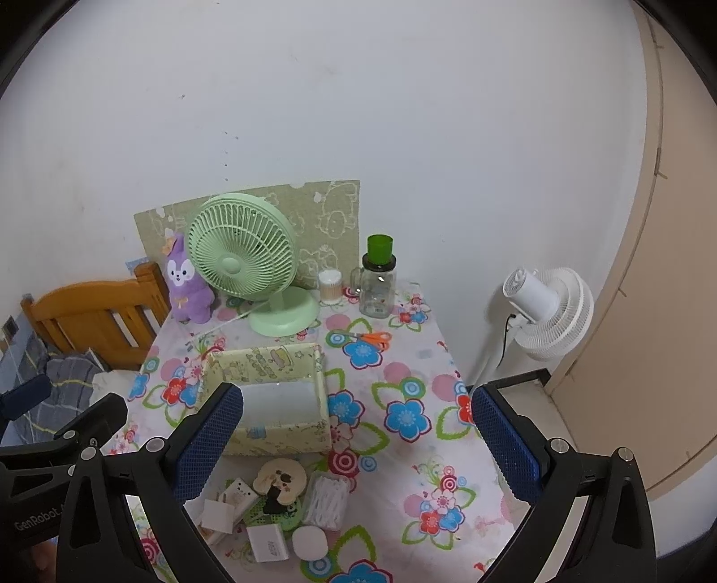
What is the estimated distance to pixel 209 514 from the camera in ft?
0.876

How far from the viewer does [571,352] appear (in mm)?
1038

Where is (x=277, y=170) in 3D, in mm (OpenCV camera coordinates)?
(-175, -301, 537)

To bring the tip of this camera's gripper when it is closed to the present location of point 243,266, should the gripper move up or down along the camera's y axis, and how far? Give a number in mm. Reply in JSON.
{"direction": "up", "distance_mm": 104}

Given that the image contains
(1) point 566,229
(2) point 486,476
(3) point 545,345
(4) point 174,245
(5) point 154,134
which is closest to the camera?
(2) point 486,476

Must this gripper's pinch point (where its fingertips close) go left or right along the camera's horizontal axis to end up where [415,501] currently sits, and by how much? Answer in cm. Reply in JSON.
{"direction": "right", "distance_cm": 8.4}

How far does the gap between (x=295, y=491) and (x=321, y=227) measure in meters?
0.553

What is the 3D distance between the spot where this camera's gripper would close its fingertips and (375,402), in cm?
36.2

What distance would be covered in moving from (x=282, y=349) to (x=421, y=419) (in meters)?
0.262

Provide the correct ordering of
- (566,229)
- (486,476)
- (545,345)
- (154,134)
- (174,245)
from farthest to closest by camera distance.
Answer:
(566,229)
(545,345)
(174,245)
(154,134)
(486,476)

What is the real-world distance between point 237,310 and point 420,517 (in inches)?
24.05

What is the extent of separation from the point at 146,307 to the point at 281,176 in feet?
1.955

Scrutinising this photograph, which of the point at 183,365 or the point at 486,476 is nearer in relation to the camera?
the point at 486,476

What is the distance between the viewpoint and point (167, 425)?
0.400 metres

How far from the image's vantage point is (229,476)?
34.4cm

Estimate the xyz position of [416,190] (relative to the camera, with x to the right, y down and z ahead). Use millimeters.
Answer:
(141, -276, 604)

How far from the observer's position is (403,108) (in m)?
0.475

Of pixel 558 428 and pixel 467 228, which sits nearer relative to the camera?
pixel 467 228

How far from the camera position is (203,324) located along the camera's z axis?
24.57 inches

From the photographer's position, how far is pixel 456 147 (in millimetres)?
538

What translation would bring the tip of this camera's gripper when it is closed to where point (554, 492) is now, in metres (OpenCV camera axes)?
(0.049, 0.011, -0.085)

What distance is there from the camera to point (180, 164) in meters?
0.478

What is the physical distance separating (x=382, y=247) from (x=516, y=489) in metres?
0.503

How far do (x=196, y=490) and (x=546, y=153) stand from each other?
0.892 m

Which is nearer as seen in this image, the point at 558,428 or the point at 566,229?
the point at 566,229

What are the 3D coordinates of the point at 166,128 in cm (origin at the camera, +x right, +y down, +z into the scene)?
(-43.0, -40.2, 41.3)

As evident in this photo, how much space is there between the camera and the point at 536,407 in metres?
1.169
